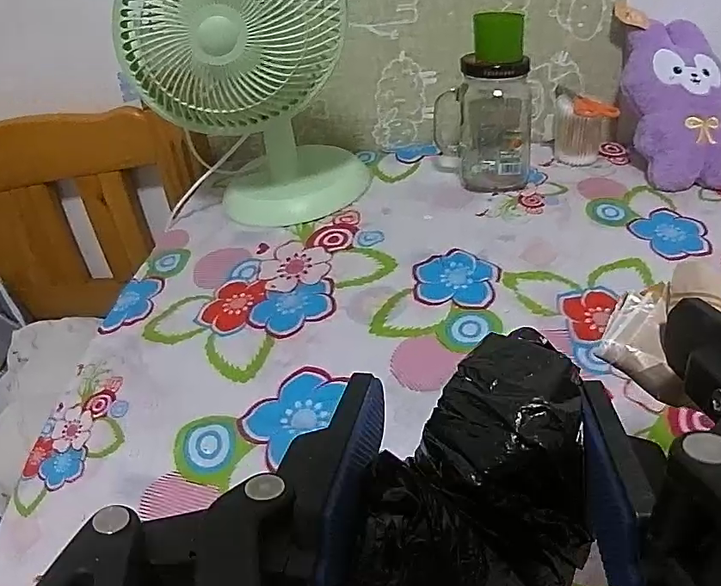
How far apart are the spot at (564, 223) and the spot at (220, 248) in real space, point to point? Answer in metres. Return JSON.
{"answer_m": 0.346}
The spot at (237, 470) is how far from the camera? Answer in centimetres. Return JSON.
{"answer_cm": 31.7}
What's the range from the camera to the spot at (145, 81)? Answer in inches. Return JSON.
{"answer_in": 17.2}
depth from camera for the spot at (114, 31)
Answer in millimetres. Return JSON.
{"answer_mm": 404}
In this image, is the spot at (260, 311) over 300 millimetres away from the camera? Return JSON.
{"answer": true}
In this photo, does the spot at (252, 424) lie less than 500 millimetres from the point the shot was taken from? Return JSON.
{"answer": true}
